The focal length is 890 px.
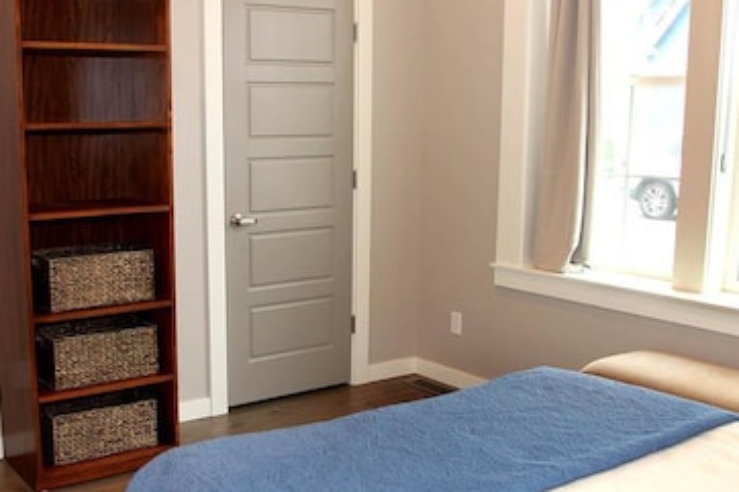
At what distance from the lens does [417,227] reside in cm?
506

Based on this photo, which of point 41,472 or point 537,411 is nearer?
point 537,411

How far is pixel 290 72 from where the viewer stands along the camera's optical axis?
447 cm

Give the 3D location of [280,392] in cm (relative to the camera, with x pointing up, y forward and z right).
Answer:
(-77, 464, -47)

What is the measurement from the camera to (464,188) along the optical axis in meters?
4.78

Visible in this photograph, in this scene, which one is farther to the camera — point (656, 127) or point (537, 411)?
point (656, 127)

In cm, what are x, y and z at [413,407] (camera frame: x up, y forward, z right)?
(-46, 253, 12)

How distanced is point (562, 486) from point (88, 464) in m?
2.20

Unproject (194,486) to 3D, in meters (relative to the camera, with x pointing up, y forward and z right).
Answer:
(-0.55, 1.97, -0.39)

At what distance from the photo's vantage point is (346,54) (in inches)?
184

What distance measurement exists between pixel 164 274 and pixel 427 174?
1791mm

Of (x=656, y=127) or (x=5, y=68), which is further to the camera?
(x=656, y=127)

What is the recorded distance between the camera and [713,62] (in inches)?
148

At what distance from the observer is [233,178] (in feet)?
14.2

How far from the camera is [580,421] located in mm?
2419

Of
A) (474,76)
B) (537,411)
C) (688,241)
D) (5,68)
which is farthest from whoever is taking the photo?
(474,76)

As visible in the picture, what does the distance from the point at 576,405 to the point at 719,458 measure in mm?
404

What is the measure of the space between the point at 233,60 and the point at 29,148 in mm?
1096

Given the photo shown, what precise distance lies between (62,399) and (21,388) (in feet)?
0.62

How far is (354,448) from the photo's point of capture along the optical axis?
2.20 m

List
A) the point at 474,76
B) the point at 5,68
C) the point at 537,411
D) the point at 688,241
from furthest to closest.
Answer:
the point at 474,76 → the point at 688,241 → the point at 5,68 → the point at 537,411

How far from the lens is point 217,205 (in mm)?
4242

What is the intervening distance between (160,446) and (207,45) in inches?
72.8
